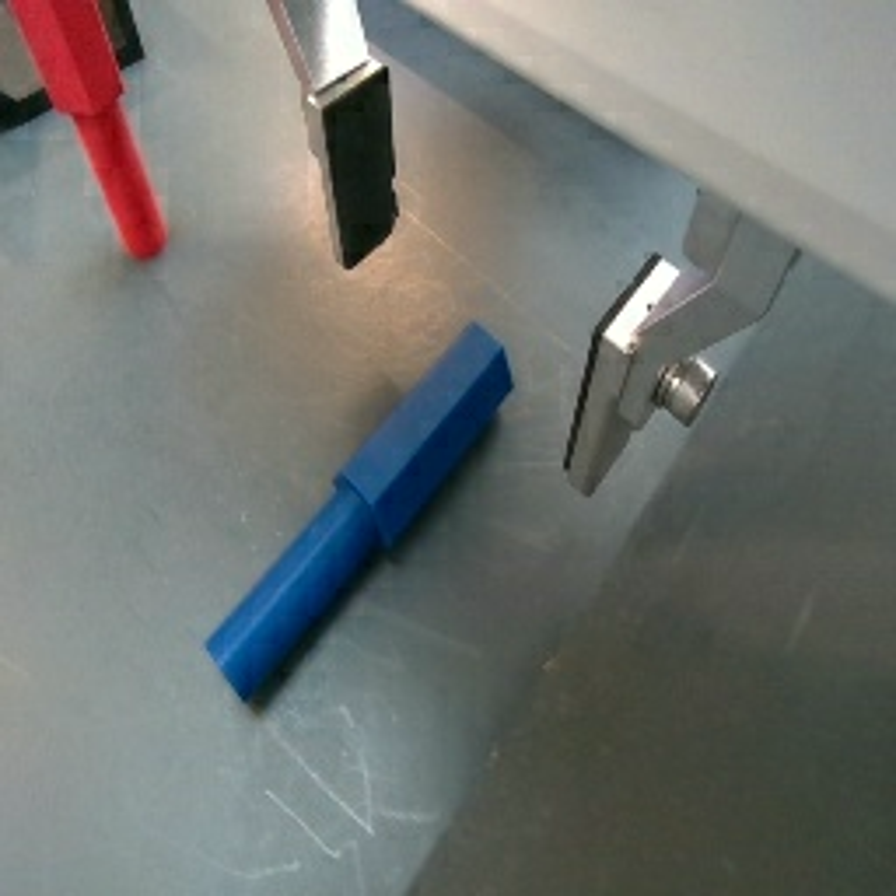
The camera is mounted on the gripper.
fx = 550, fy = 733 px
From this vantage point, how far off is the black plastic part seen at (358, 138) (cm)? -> 15.1
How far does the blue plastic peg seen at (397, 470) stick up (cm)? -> 2.0
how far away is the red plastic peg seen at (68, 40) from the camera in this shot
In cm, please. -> 15.0
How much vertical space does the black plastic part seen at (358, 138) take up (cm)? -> 5.9
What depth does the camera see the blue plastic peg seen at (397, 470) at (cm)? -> 14.3
